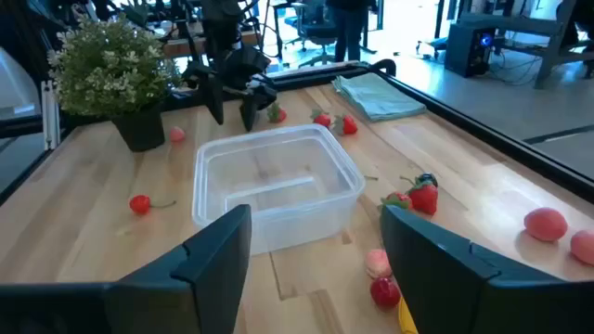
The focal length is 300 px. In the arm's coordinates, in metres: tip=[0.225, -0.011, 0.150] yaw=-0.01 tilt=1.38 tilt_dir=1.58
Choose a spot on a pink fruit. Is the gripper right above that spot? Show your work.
Pink fruit: at (545, 223)
Going straight down, the gripper lands: below the picture
Gap right in the picture ≈ 0.224 m
Gap up in the picture ≈ 0.143 m
Picture right, in the arm's axes = (cos(yaw), sin(yaw)) = (cos(-0.01), sin(-0.01)) = (1.000, -0.010)
Picture up, in the arm's axes = (-sin(yaw), cos(yaw)) = (0.010, 1.000)
Move = gap right × picture right + gap up × picture up = 0.224 × (1.000, -0.010) + 0.143 × (0.010, 1.000) = (0.225, 0.141) m
Target = tip + move = (0.225, -0.011) + (0.225, 0.141) = (0.450, 0.130) m
Distance to move = √(0.225² + 0.141²) = 0.266 m
Lined up (within 0.02 m)? 0.266 ≥ 0.02, so no
